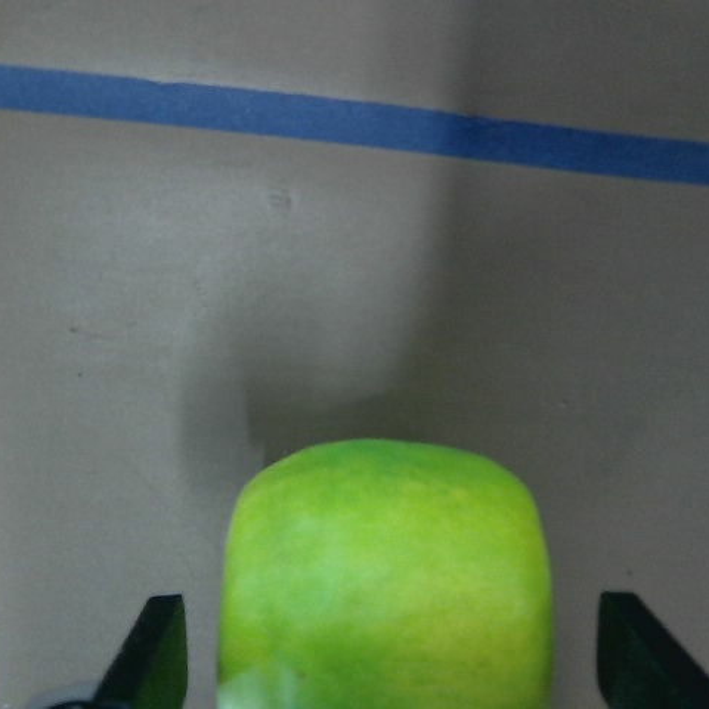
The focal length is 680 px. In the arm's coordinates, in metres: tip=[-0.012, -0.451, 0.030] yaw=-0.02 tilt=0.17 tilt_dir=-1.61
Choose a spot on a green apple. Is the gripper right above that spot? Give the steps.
Green apple: pixel (390, 569)
Where the gripper would land: (386, 531)
Gap right in the picture ≈ -0.004 m
Gap up in the picture ≈ 0.028 m, after correcting for the viewing angle (in raw pixels, the point is below the landing spot)
Picture right, in the arm's axes = (cos(yaw), sin(yaw)) = (cos(-0.02), sin(-0.02)) = (1.000, -0.020)
Picture up, in the arm's axes = (-sin(yaw), cos(yaw)) = (0.020, 1.000)
Move = gap right × picture right + gap up × picture up = -0.004 × (1.000, -0.020) + 0.028 × (0.020, 1.000) = (-0.003, 0.028) m
New position = tip + move = (-0.012, -0.451) + (-0.003, 0.028) = (-0.015, -0.423) m
Distance to move = √((-0.003)² + 0.028²) = 0.028 m
Lined up (within 0.02 m)? 0.028 ≥ 0.02, so no
